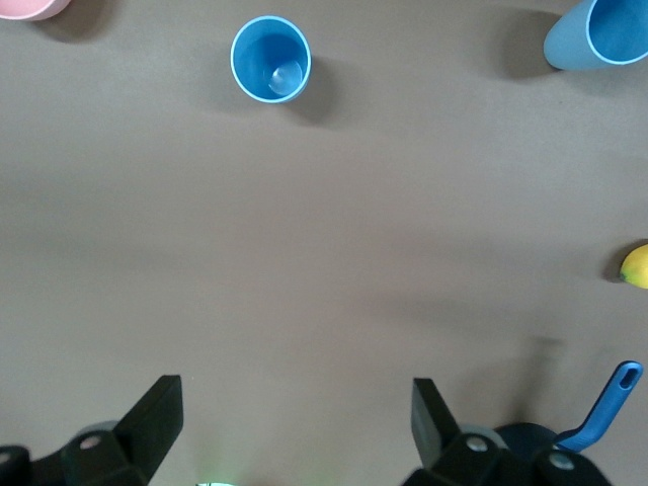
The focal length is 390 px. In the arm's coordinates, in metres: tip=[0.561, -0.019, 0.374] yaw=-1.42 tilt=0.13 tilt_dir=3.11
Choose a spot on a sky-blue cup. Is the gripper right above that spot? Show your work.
Sky-blue cup: at (270, 51)
Where the gripper would land: (321, 222)
Error right in the image ≈ -0.054 m
Error up in the image ≈ 0.208 m
Image right, in the arm's axes = (cos(yaw), sin(yaw)) = (cos(-1.42), sin(-1.42)) = (0.150, -0.989)
Image up, in the arm's axes = (-sin(yaw), cos(yaw)) = (0.989, 0.150)
Move = error right * image right + error up * image up = -0.054 * (0.150, -0.989) + 0.208 * (0.989, 0.150) = (0.198, 0.085) m
Target = tip + move = (0.561, -0.019) + (0.198, 0.085) = (0.759, 0.066) m
Distance to move = sqrt(0.198^2 + 0.085^2) = 0.215 m
Lined up (within 0.02 m)? 0.215 >= 0.02, so no
